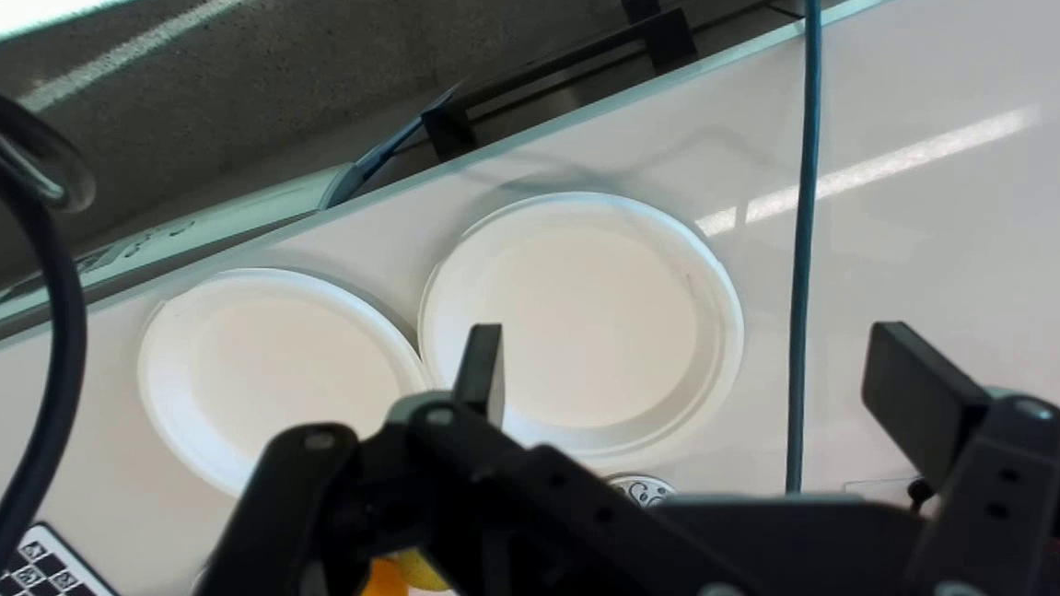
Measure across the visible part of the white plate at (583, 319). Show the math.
Physical span ≈ 22.4 cm
Opposite edges: (458, 242), (721, 407)
Apparent span = √((721 - 458)² + (407 - 242)²) = 310 px
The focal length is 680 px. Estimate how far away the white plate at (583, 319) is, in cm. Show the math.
Depth = focal length × physical span / apparent span = 680 × 22.4 / 310 = 49.1 cm
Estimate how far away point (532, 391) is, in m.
0.509
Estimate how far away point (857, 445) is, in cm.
50.9
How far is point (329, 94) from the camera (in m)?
1.526
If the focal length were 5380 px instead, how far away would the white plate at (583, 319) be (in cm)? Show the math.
Depth = focal length × physical span / apparent span = 5380 × 22.4 / 310 = 388.7 cm
